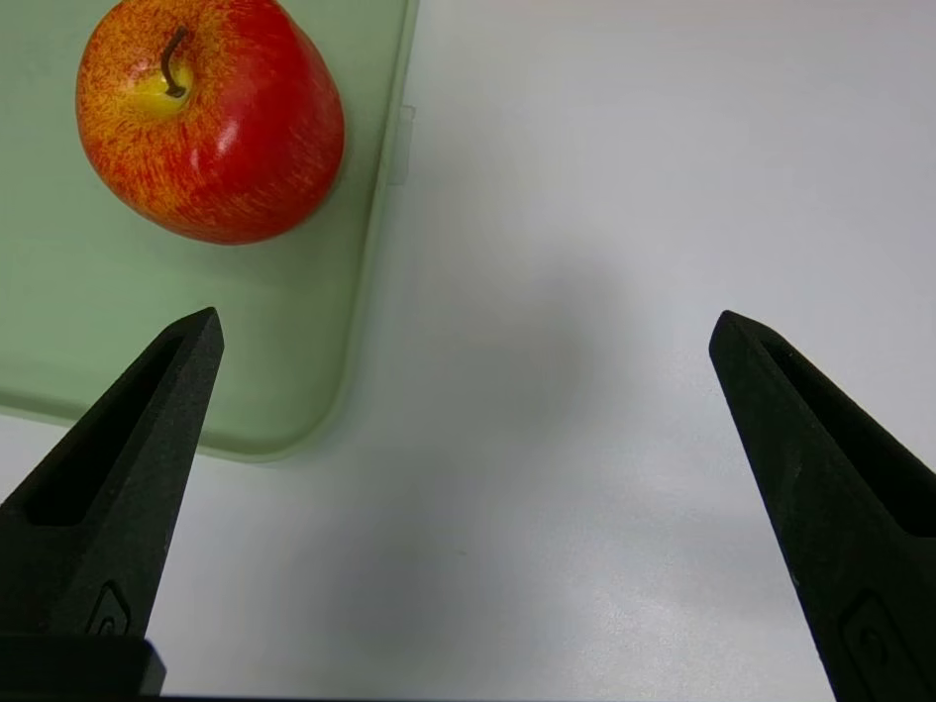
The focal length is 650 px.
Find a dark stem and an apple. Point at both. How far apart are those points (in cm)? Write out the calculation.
Dark stem: pixel (176, 90), depth ≈ 19.0 cm
Apple: pixel (211, 125), depth ≈ 17.7 cm
Offset in the image plane ≈ 2.1 cm
Depth offset = 19.0 - 17.7 = 1.3 cm
Total distance = sqrt(offset in the image plane^2 + depth offset^2) = sqrt(2.1^2 + 1.3^2) = 2.5 cm
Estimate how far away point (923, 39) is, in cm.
21.4
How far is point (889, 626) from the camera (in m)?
0.071
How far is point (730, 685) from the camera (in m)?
0.205
